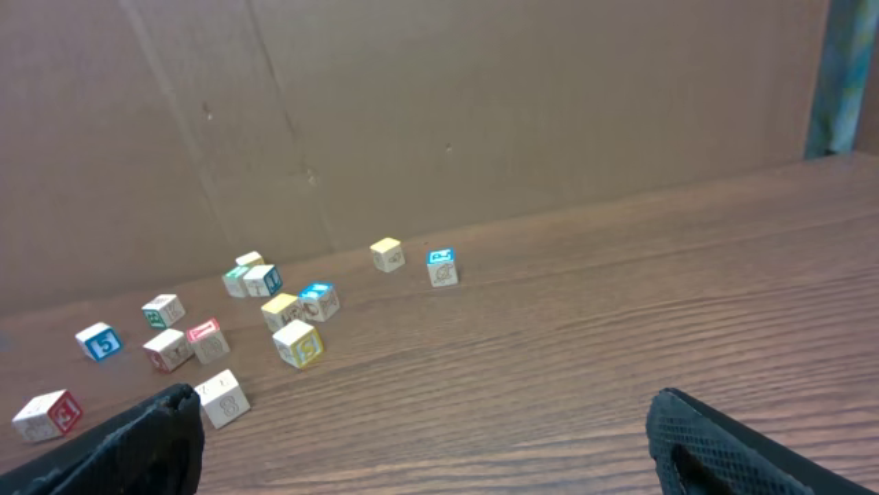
width of the numbered cube at (297, 343)? Answer in cm. Round it. Leave out the unit.
4
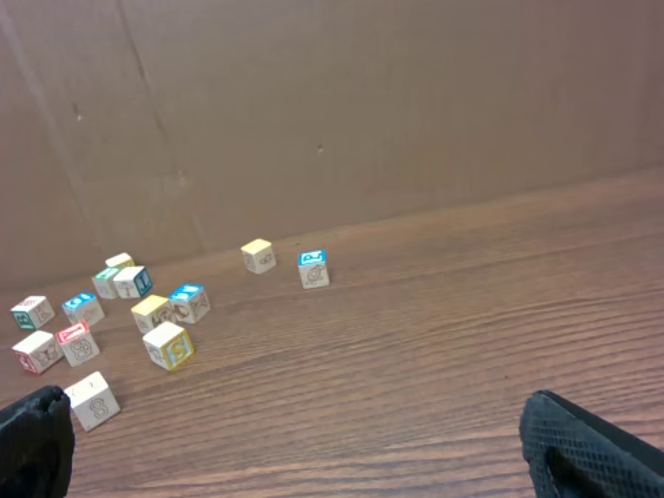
width of the letter cube at (39, 353)? Answer in cm. Round it. Leave out the unit.
4
